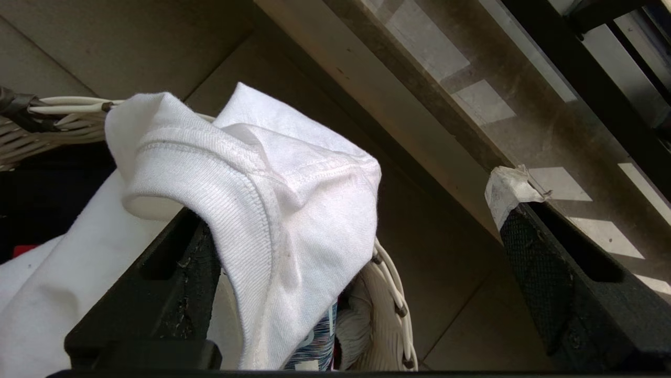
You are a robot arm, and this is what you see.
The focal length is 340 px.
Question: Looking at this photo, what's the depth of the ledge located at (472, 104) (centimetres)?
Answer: Approximately 31.2 cm.

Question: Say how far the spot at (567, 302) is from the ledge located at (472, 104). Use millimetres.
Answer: Best guess: 266 mm.

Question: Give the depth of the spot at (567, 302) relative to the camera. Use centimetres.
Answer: 7.7 cm or so.

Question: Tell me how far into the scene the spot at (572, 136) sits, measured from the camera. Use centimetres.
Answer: Close to 33.1 cm.

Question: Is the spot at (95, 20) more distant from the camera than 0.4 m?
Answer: yep

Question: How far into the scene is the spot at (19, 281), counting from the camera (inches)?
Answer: It's roughly 5.6 in from the lens.

